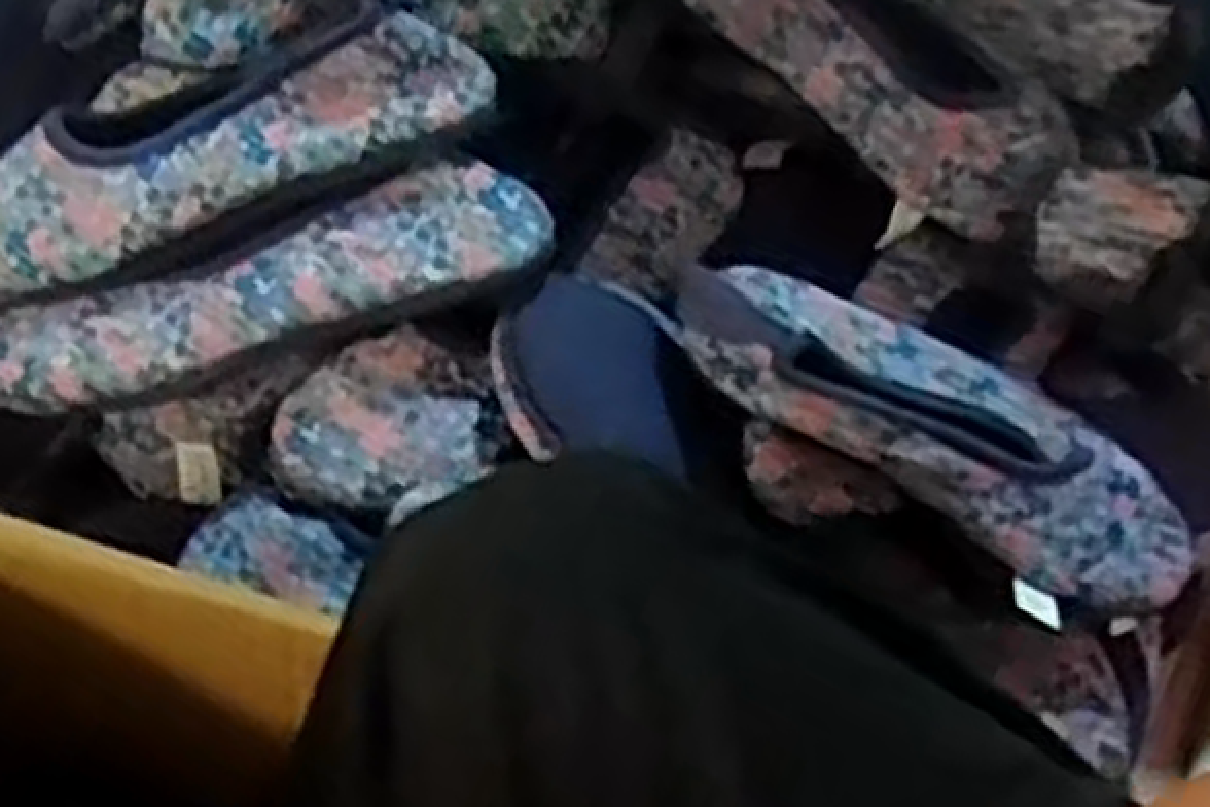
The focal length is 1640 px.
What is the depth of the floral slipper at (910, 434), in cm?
73.2
